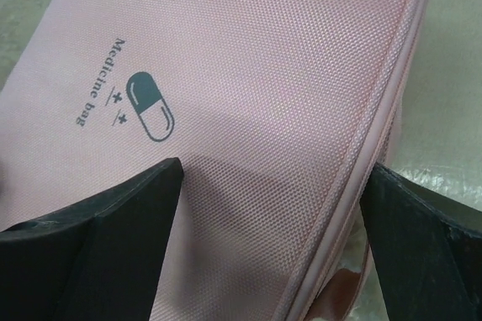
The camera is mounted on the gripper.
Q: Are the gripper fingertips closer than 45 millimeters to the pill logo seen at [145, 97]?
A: No
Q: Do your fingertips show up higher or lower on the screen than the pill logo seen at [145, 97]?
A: Lower
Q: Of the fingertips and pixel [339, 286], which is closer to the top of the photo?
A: The fingertips
